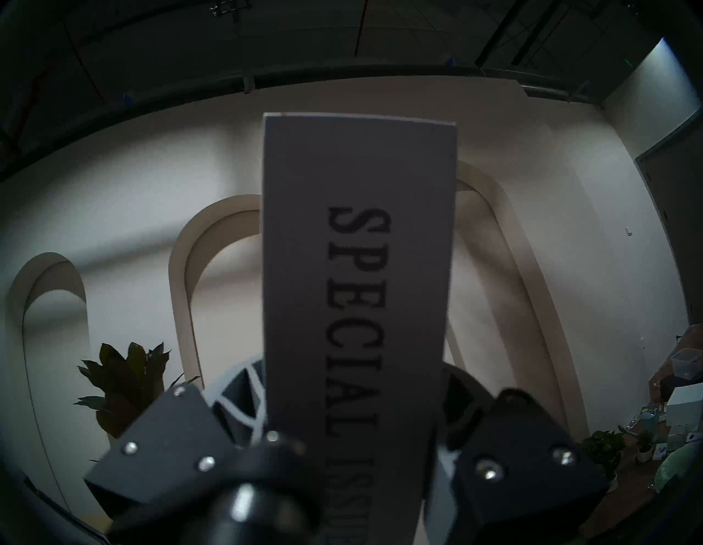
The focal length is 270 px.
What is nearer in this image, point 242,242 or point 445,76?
point 242,242

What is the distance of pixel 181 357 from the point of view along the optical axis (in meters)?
1.191

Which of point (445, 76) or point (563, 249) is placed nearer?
point (563, 249)

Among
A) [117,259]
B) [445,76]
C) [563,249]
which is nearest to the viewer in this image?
[117,259]

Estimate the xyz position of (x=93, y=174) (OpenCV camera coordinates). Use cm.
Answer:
(-156.5, -60.1, 134.6)

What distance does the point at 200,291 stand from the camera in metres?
1.457

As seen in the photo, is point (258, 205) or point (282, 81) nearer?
point (258, 205)

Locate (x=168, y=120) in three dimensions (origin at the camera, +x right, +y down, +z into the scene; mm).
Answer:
(-1150, -974, 1509)

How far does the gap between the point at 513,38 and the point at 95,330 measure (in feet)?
17.875

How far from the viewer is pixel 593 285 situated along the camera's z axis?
160.0 cm

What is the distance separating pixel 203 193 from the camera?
1.410 m

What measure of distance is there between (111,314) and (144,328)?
207 mm

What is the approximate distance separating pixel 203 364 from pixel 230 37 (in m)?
3.451

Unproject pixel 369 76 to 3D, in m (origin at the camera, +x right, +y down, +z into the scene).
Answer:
(0.163, -1.449, 1.837)

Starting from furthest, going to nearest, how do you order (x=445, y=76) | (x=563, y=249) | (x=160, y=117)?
(x=445, y=76), (x=563, y=249), (x=160, y=117)

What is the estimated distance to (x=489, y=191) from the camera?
1802mm

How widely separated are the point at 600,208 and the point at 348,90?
8.164 feet

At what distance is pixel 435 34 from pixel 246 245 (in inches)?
165.87

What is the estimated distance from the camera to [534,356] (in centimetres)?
160.7

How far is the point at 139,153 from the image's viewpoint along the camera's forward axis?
1.425m

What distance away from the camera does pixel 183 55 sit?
2.532m

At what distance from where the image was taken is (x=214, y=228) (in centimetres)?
155.8

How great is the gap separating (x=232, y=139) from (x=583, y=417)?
2773 millimetres
